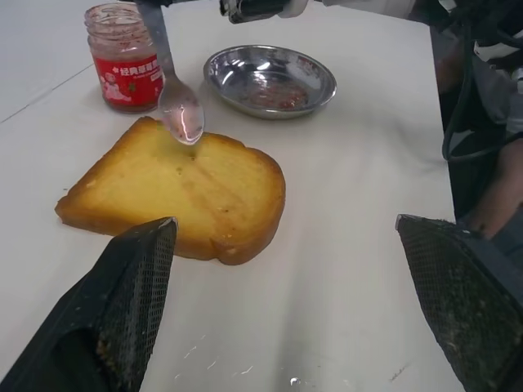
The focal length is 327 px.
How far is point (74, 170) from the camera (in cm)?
25.6
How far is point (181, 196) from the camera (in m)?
0.219
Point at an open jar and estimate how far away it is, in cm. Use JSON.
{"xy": [124, 58], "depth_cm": 26.7}
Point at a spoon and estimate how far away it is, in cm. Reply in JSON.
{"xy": [174, 99], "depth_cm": 23.5}
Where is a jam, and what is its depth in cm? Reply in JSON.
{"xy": [186, 123], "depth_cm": 23.6}
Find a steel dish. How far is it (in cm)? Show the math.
Position in the image: (270, 77)
Edges: (206, 82), (335, 82)
Apparent size = 335 - 206 = 129 px
Physical size: about 13.5 cm
Depth = focal length * physical size / apparent size = 327 * 13.5 / 129 = 34.2 cm
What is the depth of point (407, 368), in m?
0.180
